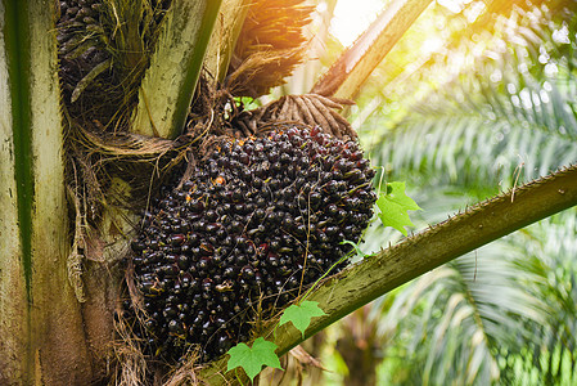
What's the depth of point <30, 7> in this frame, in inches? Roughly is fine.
about 40 inches
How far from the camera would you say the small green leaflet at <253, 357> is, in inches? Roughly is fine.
about 42 inches
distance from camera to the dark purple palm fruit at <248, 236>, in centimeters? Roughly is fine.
about 113 centimeters
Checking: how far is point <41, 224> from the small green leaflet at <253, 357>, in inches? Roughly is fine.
about 15 inches
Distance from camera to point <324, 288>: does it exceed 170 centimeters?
nope
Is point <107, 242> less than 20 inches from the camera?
nope
